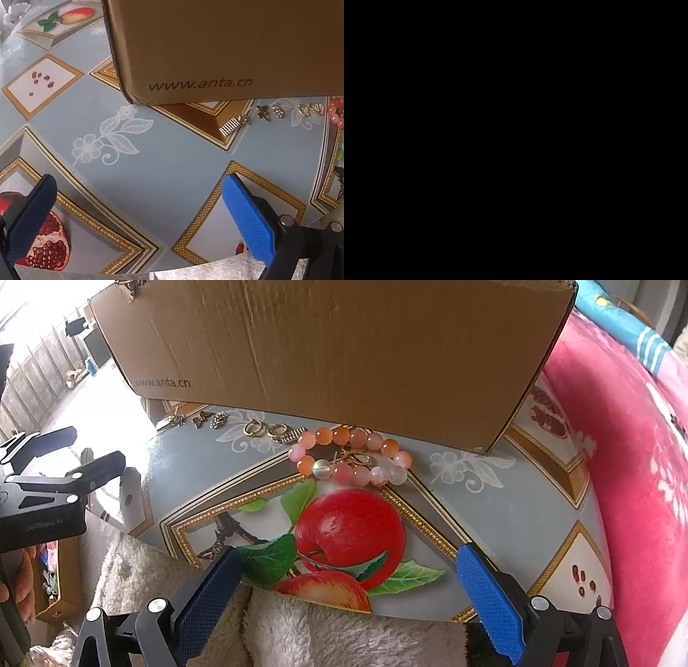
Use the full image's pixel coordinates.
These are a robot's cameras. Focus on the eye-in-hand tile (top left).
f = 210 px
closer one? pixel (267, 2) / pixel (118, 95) Pixel (267, 2)
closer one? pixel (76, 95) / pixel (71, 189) Pixel (71, 189)
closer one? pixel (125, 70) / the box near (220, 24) The box near (220, 24)
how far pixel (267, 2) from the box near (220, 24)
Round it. 3 cm
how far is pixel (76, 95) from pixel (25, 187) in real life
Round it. 9 cm
